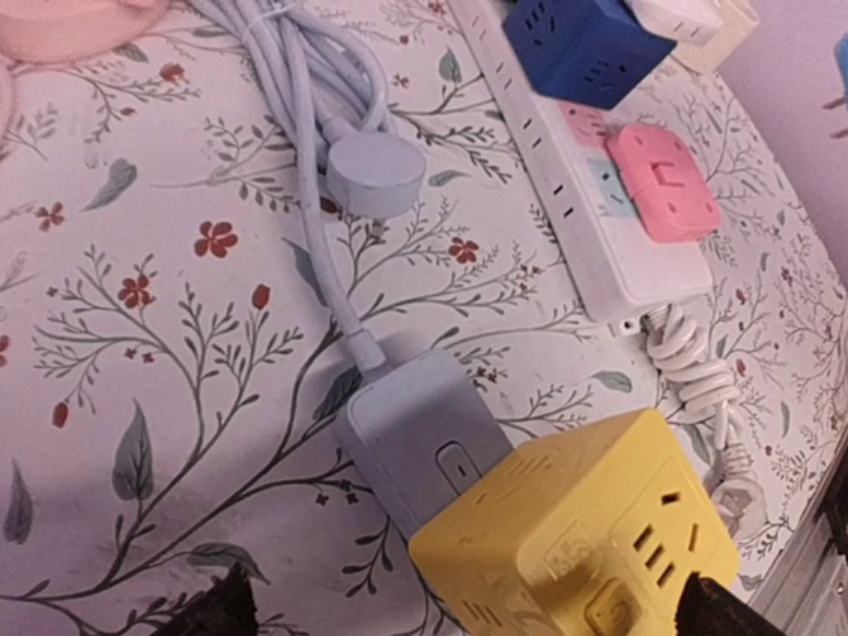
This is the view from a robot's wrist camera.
In 'the yellow cube socket is ___ the camera than the power strip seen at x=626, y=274', which phrase, farther from or closer to, would make the sentence right?
(A) closer to
(B) farther from
Answer:
A
Pushing the blue plug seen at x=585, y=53 leftward: does that bring it nearer the image centre?
(A) yes
(B) no
Answer:
A
Suppose the lens is sharp at the distance of the power strip. Is the yellow cube socket blurry from being behind the focus or in front of the focus?
(A) behind the focus
(B) in front of the focus
Answer:
B
To bring the blue plug and the gripper together by moving only the gripper, which way should it go in the camera view: left or right?
(A) left
(B) right
Answer:
B
